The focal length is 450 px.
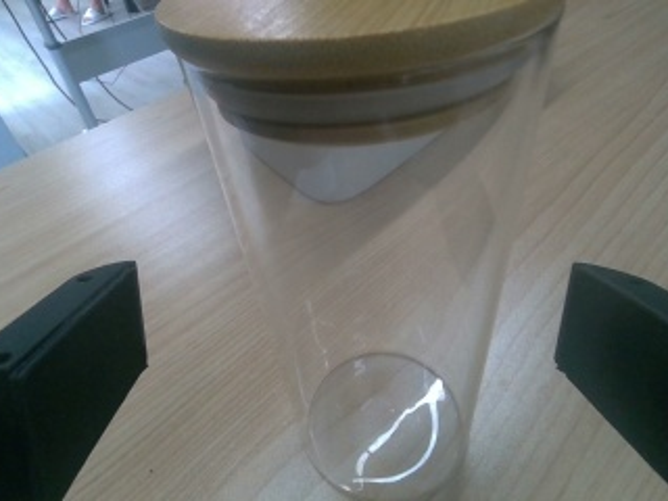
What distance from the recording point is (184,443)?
7.12 inches

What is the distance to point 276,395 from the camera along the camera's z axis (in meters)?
0.19

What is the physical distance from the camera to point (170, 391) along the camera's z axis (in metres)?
0.20

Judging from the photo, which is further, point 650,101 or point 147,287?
point 650,101

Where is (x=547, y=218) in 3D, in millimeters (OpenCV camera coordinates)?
(119, -18, 258)

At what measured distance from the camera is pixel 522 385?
7.35 inches

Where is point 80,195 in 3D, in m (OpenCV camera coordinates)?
(-0.191, -0.042, 0.331)

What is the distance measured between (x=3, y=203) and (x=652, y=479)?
419mm

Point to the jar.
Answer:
(380, 303)

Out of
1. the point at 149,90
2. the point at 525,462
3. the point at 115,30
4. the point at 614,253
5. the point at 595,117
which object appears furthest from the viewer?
the point at 149,90

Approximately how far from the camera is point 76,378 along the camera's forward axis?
68mm

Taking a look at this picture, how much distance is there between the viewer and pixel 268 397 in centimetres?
19.3

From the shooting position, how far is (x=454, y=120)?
66 mm

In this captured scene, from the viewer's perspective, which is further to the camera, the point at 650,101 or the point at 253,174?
the point at 650,101

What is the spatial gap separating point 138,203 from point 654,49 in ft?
1.46

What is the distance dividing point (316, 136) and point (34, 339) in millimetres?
50

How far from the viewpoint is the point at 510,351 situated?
198 mm

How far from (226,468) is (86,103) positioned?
72.76 inches
